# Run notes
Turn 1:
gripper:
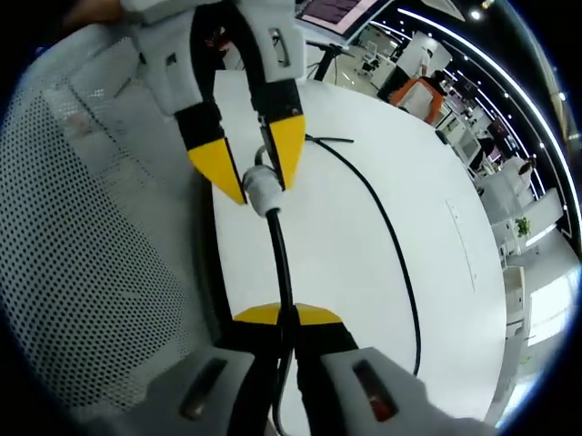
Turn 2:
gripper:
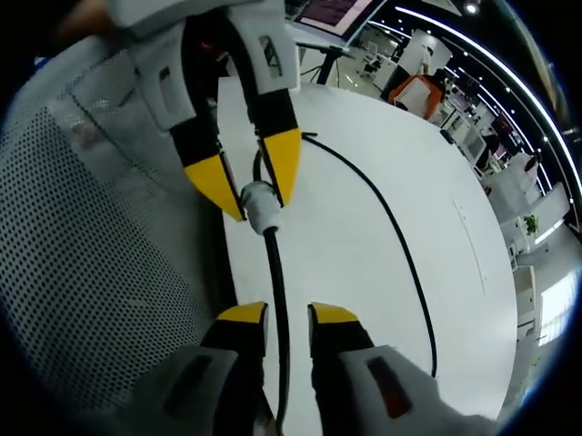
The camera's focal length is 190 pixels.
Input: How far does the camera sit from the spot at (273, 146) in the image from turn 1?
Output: Estimated at 4 inches.
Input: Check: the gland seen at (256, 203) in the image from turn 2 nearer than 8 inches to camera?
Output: yes
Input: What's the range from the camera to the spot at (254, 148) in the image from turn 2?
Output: About 11 inches from the camera.
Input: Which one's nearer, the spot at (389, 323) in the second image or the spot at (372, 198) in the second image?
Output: I'd say the spot at (389, 323) in the second image.
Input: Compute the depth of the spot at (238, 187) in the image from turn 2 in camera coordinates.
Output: 9 inches or so.
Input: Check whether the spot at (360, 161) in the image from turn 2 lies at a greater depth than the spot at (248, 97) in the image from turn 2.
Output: yes
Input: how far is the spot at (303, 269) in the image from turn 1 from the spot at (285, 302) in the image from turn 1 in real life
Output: Close to 4 inches.
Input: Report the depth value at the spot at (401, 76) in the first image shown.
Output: 90 inches.
